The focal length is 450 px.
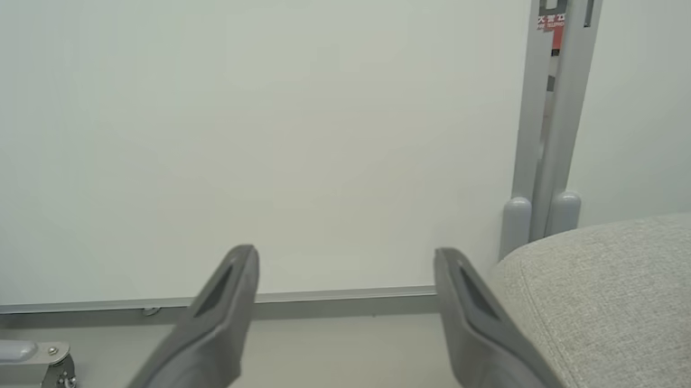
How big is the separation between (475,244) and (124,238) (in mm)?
560

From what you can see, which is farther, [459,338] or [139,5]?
[139,5]

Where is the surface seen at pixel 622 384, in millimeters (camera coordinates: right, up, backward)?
(161, -111, -252)

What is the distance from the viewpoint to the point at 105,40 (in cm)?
56.1

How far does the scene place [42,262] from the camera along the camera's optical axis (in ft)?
2.389

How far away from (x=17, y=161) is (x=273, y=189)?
386mm

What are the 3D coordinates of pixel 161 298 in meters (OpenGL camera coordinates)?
(-0.324, -0.184, -0.757)

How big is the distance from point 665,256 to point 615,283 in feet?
0.156

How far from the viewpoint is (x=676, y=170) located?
2.064 feet

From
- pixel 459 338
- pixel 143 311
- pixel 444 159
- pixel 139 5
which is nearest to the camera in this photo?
pixel 459 338

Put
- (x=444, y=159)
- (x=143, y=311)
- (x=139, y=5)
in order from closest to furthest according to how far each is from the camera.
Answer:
(x=139, y=5) < (x=444, y=159) < (x=143, y=311)

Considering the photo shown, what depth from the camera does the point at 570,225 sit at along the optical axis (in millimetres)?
662

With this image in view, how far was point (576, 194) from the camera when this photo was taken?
2.128 ft

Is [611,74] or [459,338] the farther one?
[611,74]

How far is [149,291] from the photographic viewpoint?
750 millimetres

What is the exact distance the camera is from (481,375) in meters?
0.079

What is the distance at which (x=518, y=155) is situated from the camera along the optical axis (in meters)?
0.625

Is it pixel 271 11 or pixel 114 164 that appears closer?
pixel 271 11

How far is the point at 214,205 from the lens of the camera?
668mm

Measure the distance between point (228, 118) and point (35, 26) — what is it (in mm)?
266

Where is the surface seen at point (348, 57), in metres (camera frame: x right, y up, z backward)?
(0.003, 0.171, -0.570)

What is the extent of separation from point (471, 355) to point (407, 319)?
70.9cm

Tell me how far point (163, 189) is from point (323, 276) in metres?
0.287
